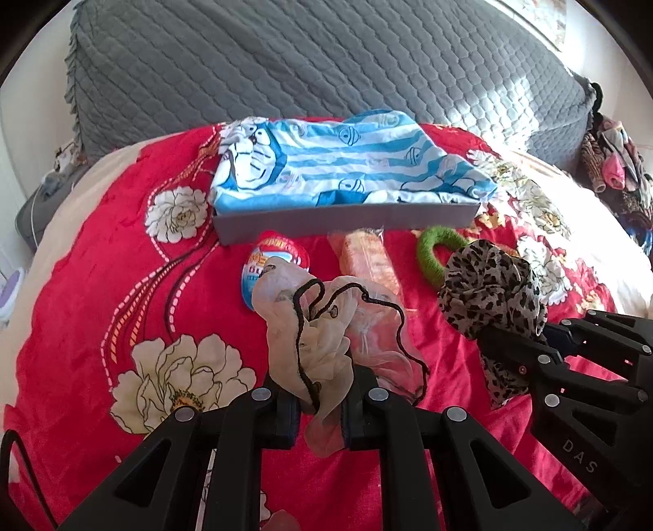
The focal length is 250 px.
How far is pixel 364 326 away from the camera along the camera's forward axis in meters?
0.116

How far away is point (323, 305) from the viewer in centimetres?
10.4

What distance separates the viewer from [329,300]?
10.6 centimetres

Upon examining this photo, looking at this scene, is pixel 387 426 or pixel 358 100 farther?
pixel 358 100

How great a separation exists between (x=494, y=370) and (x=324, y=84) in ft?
2.127

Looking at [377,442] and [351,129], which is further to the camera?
[351,129]

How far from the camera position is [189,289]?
209mm

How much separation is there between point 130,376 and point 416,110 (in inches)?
31.38

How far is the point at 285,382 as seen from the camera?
0.081 meters

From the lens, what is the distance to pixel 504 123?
1.878 ft

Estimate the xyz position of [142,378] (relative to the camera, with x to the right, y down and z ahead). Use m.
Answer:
(-0.142, 0.077, 0.150)

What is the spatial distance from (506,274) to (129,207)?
1.276 ft

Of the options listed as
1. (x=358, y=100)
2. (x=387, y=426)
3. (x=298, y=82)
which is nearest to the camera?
(x=387, y=426)

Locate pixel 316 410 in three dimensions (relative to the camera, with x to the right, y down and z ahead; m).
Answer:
(-0.002, 0.045, 0.080)

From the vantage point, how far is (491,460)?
0.146 feet

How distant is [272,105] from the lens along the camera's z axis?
50.0 centimetres

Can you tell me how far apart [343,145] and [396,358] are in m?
0.369

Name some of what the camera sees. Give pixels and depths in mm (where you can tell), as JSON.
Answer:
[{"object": "grey quilted headboard", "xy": [327, 65], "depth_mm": 447}, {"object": "grey tray", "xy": [347, 219], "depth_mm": 245}, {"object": "sheer scrunchie", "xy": [323, 339], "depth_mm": 92}, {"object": "red floral blanket", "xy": [102, 294]}]
